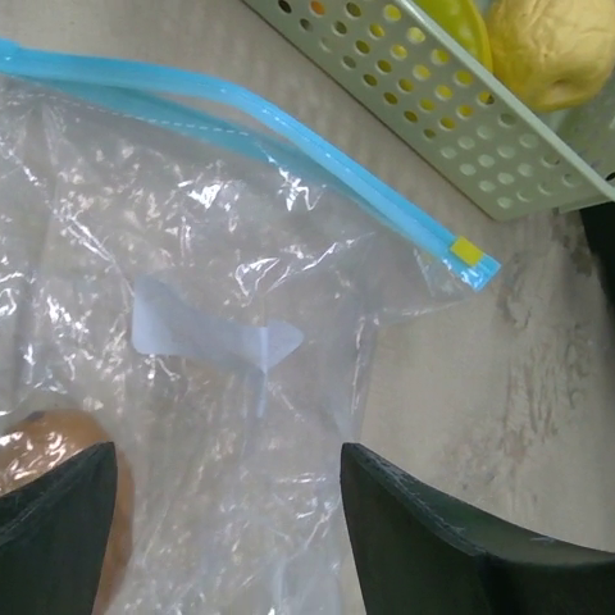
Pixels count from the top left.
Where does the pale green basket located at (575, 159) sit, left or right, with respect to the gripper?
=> right
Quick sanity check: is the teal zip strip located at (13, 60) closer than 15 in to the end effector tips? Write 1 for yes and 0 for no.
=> 1
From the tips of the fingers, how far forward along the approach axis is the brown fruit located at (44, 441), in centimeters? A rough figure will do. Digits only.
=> 6
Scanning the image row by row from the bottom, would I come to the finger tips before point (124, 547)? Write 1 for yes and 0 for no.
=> 0
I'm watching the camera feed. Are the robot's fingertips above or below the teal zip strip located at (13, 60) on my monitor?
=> below
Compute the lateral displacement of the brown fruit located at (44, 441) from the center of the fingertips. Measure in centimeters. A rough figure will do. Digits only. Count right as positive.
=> -8
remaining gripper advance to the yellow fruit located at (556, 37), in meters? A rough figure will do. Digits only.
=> 0.22
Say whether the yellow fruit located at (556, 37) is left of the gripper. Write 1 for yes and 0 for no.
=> 0
